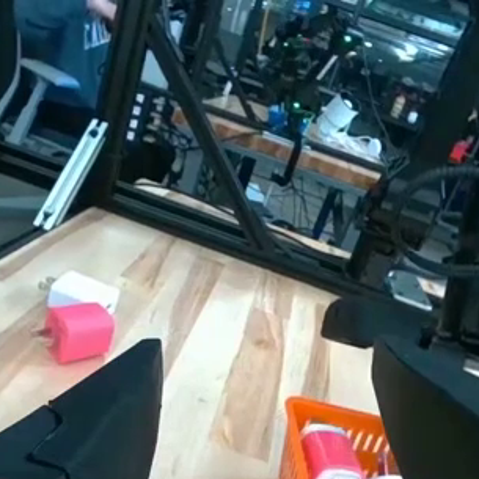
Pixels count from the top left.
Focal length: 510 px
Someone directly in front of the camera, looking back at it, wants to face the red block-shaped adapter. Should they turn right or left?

right

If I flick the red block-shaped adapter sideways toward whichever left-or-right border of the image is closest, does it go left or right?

left

